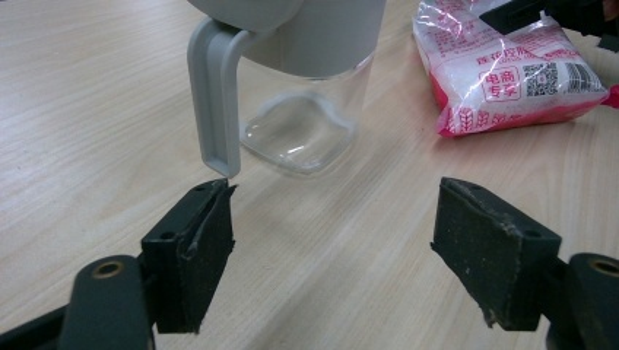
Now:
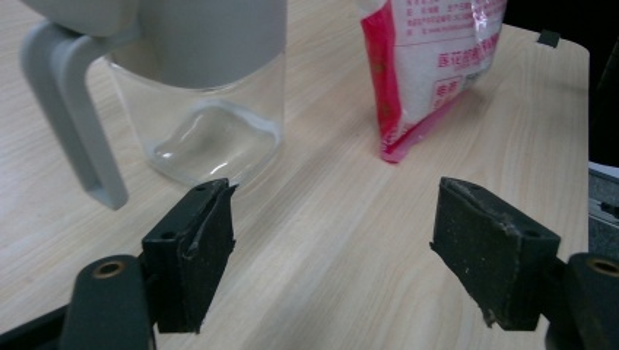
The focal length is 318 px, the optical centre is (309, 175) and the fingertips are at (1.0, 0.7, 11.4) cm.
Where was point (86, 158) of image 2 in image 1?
[214, 132]
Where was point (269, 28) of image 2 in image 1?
[371, 30]
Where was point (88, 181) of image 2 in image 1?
[207, 153]
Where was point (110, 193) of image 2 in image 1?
[229, 164]
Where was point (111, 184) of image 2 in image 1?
[232, 156]
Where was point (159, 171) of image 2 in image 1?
[251, 149]
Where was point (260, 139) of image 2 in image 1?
[335, 129]
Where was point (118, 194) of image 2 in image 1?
[235, 165]
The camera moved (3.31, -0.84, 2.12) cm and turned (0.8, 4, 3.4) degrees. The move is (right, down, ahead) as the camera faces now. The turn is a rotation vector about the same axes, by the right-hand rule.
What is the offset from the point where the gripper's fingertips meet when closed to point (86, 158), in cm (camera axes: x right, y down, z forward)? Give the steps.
Match in image 1: (214, 132)
Lens distortion: small
Corrected for the turn = (214, 132) rotated by (-0.8, -4, -3.4) degrees = (187, 142)
Disparity in x = 187 - 86 = 101 px
Pixels from centre = 187 - 309 = -122 px
Depth = (focal length * move right - pixels from centre * move ahead) / disparity = (318 * 3.31 - (-122) * 2.12) / 101 = (1052.58 - (-258.64)) / 101 = 1311.22 / 101 = 13.0 cm
Right of the camera = (x - centre x) * depth / focal length = (86 - 309) * 13.0 / 318 = -9.1 cm
Down from the camera = (y - centre y) * depth / focal length = (158 - 175) * 13.0 / 318 = -0.7 cm
Offset = (right, down, depth) - fingertips = (-9.1, -0.7, 13.0) - (1.0, 0.7, 11.4) = (-10.1, -1.4, 1.6) cm
Would closing now pinch that exact spot? no
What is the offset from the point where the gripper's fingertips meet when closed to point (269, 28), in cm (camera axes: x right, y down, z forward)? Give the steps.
Match in image 1: (371, 30)
Lens distortion: small
Corrected for the turn = (371, 30) rotated by (-0.8, -4, -3.4) degrees = (340, 34)
Disparity in x = 340 - 269 = 71 px
Pixels from centre = 340 - 309 = 31 px
Depth = (focal length * move right - pixels from centre * move ahead) / disparity = (318 * 3.31 - 31 * 2.12) / 71 = (1052.58 - 65.72) / 71 = 986.86 / 71 = 13.9 cm
Right of the camera = (x - centre x) * depth / focal length = (269 - 309) * 13.9 / 318 = -1.7 cm
Down from the camera = (y - centre y) * depth / focal length = (28 - 175) * 13.9 / 318 = -6.4 cm
Offset = (right, down, depth) - fingertips = (-1.7, -6.4, 13.9) - (1.0, 0.7, 11.4) = (-2.7, -7.1, 2.5) cm
Would closing now pinch that exact spot? no
